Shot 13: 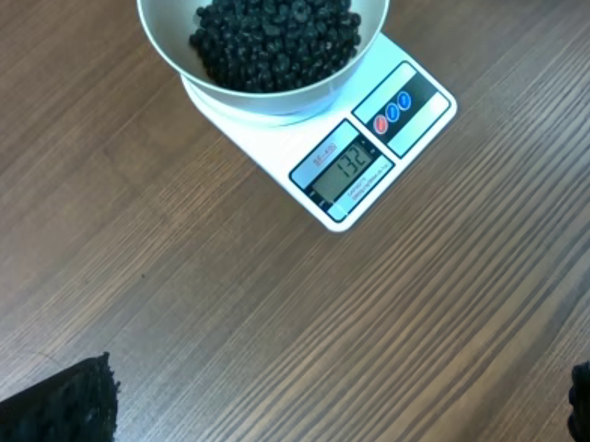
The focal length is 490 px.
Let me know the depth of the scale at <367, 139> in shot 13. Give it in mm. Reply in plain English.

Around 383mm.

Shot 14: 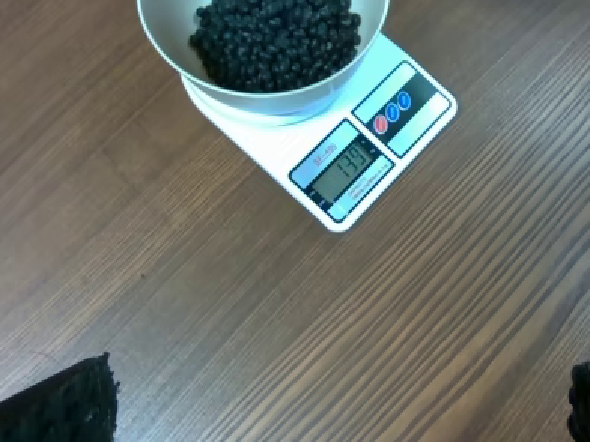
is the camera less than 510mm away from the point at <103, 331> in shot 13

yes

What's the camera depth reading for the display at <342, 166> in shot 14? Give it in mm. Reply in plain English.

Maybe 380mm.

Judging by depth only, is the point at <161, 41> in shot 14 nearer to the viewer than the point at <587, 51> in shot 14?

yes

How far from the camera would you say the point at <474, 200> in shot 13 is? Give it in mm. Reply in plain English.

It's 388mm away.

